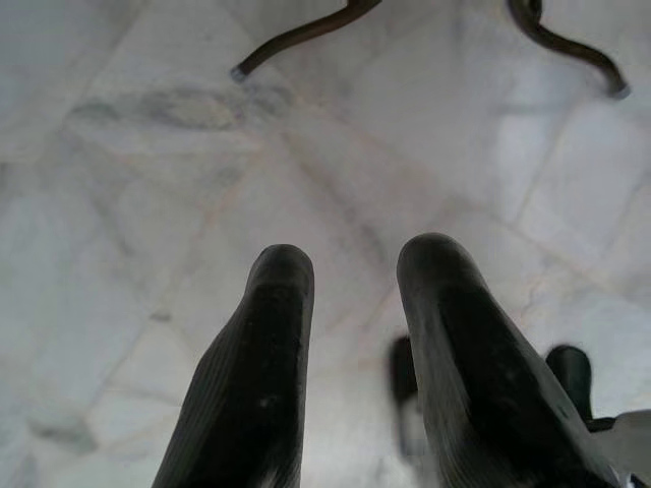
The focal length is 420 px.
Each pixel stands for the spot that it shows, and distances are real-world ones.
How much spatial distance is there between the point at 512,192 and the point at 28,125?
87.0 centimetres

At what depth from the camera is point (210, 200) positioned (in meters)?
0.665

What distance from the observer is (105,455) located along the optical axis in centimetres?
63.9

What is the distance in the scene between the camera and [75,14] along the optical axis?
812 millimetres

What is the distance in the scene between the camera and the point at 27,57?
2.664 feet

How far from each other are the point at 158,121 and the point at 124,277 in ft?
0.868

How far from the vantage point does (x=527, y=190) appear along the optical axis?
0.648m

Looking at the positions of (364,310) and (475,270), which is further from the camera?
(364,310)

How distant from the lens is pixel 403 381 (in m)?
0.622

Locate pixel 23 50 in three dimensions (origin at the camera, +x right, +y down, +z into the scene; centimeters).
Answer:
(-60.9, -39.0, 81.7)

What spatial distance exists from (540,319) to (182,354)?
55.7 centimetres

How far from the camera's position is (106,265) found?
0.666m

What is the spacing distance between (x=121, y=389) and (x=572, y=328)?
0.705 m

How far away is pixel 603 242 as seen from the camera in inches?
25.01

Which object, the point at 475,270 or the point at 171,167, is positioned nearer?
the point at 475,270

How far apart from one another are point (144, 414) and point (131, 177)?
38.1 cm

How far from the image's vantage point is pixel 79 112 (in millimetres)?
741

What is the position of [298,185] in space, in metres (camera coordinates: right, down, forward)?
(-0.048, -0.095, 0.661)

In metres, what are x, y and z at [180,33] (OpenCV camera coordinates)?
(-0.260, -0.373, 0.717)

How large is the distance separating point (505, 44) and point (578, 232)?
0.327 meters

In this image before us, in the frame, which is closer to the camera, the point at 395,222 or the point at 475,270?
the point at 475,270
